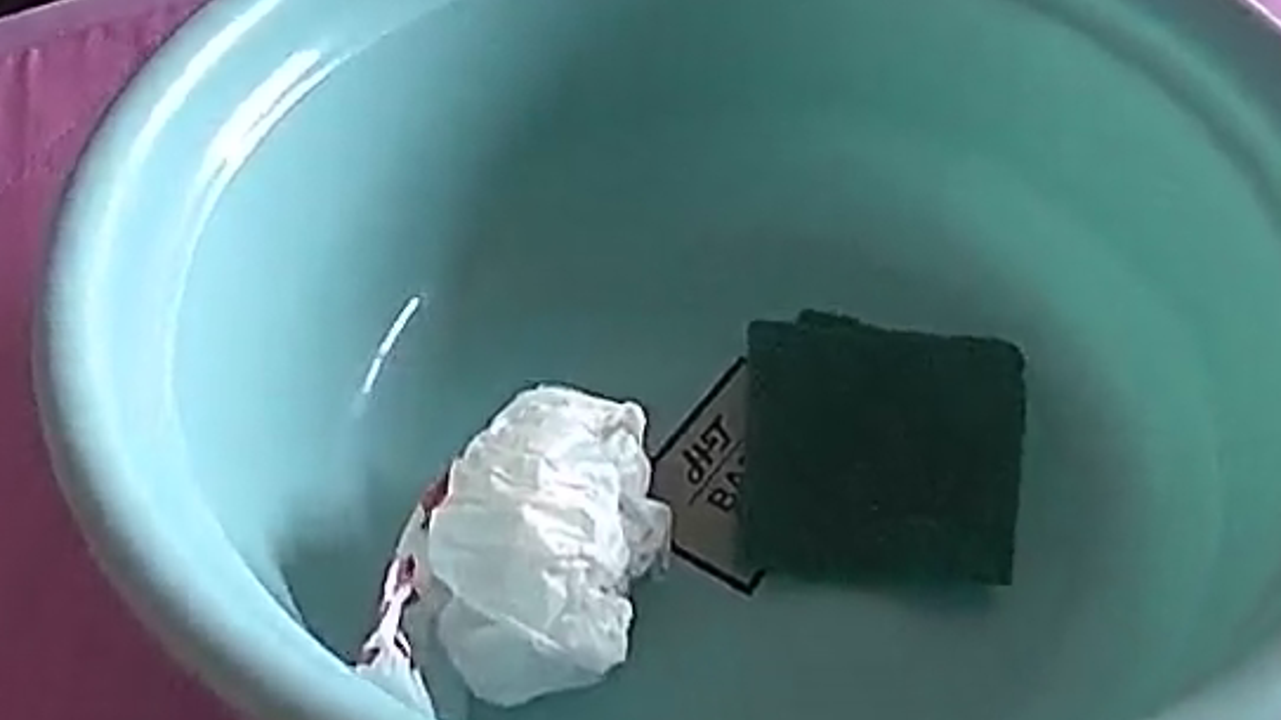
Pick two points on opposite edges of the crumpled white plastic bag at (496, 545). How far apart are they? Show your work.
True size ≈ 4.4 cm
Opposite edges: (416, 515), (630, 596)
Size in the image = sqrt((630 - 416)^2 + (596 - 515)^2) = 229 px
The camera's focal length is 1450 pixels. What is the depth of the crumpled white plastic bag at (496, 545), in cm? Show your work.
Depth = focal length * true size / size in the image = 1450 * 4.4 / 229 = 27.9 cm
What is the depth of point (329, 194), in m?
0.331
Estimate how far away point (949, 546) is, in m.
0.309
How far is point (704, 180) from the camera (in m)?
0.369
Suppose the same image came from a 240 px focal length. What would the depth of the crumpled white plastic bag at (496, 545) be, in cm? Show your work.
Depth = focal length * true size / size in the image = 240 * 4.4 / 229 = 4.6 cm
